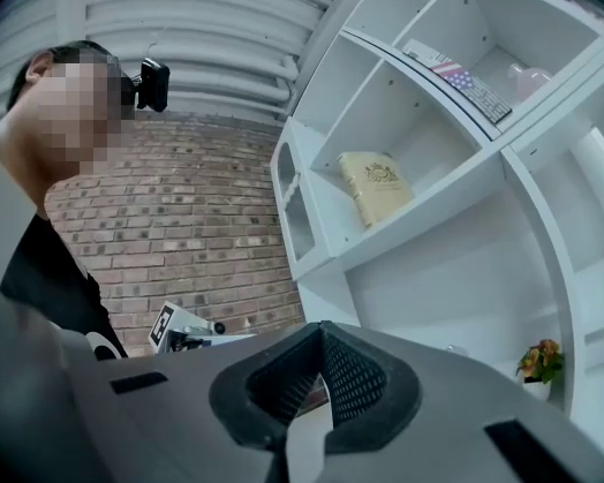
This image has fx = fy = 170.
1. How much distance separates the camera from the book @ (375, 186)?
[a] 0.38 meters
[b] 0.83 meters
[a]
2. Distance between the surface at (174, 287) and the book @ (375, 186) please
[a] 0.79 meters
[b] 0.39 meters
[a]
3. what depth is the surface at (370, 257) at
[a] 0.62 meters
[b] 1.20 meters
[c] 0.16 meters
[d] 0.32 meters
[a]
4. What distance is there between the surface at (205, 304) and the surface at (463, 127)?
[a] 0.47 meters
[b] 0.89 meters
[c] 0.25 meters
[b]
